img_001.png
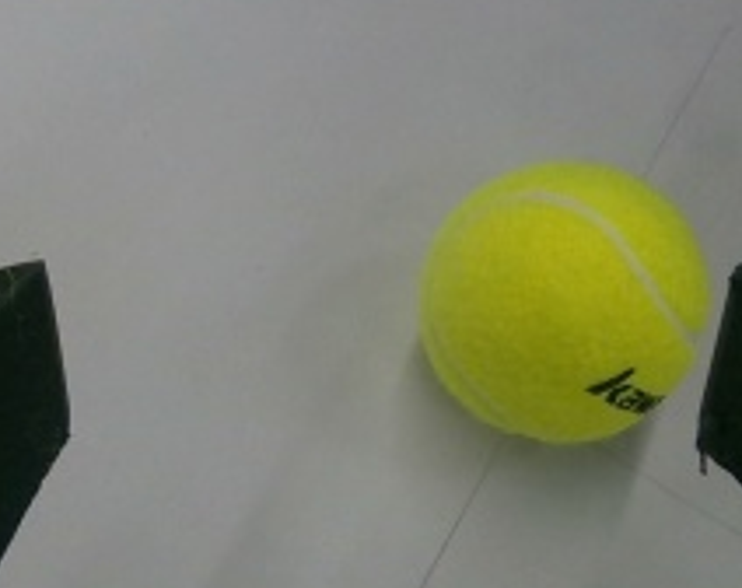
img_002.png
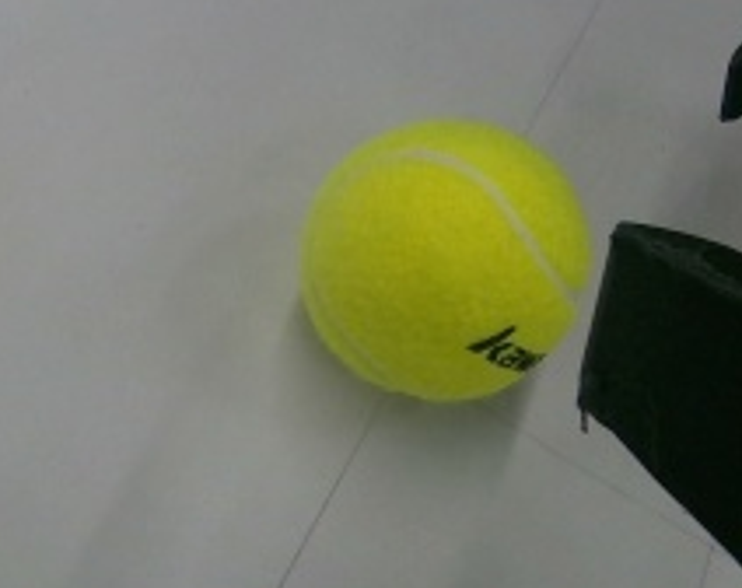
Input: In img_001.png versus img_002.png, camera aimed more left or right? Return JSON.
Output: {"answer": "left"}
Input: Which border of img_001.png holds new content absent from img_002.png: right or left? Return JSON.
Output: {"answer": "left"}
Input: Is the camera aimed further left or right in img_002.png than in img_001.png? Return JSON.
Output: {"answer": "right"}
